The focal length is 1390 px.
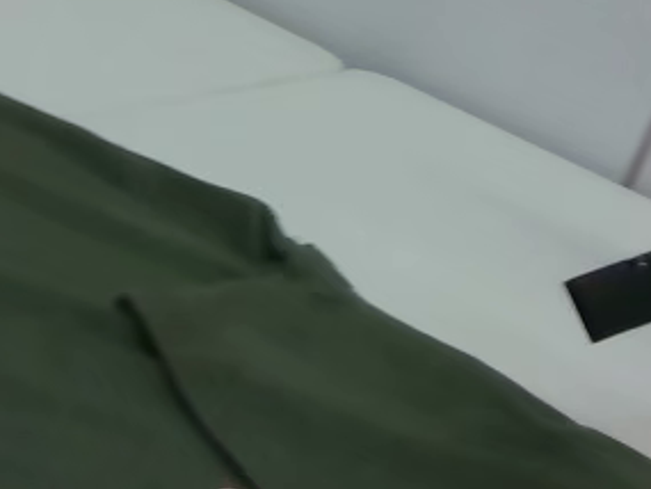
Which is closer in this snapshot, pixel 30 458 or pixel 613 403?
pixel 30 458

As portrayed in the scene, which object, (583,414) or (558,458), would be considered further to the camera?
(583,414)

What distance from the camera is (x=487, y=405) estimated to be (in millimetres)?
487

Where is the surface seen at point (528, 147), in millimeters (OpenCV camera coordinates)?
(122, -59, 863)

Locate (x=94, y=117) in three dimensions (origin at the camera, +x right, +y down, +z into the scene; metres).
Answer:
(-0.109, -0.060, 0.651)

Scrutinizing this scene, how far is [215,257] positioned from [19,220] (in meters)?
0.08

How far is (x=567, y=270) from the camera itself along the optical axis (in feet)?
2.26

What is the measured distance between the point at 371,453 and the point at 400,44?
0.51 m

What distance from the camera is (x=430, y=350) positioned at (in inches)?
19.94

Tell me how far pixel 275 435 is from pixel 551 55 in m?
0.49

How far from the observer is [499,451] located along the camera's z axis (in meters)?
0.46

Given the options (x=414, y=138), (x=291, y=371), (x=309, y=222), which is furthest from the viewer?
(x=414, y=138)

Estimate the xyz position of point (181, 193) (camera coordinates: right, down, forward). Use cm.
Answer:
(-5.8, -2.1, 56.5)

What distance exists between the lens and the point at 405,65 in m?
0.91

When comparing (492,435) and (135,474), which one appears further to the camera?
(492,435)

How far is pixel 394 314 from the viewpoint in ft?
1.86

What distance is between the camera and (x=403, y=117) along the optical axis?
2.731 feet

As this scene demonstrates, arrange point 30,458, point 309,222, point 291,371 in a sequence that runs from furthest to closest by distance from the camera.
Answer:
point 309,222 → point 291,371 → point 30,458

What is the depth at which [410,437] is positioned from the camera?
453 millimetres

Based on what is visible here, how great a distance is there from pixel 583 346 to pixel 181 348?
0.714ft

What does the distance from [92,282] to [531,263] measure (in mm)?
264

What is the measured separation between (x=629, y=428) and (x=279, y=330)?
0.486 feet

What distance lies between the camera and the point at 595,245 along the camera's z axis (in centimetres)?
73.5
